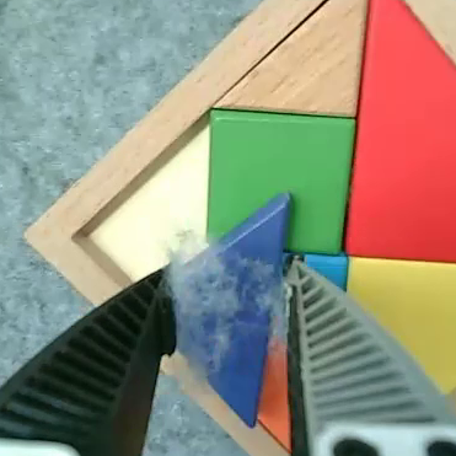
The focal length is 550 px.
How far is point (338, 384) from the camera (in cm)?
8.8
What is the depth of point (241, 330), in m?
0.127
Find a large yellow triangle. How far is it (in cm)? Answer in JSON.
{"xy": [455, 315], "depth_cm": 14.5}
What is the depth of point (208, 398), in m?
0.161
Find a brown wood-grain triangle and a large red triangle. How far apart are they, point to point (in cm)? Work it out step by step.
Brown wood-grain triangle: at (314, 64), depth ≈ 13.0 cm
Large red triangle: at (443, 149), depth ≈ 13.3 cm
Offset across the image ≈ 3.7 cm
Depth offset = 13.3 - 13.0 = 0.3 cm
Distance = √(offset across the image² + depth offset²) = √(3.7² + 0.3²) = 3.7 cm
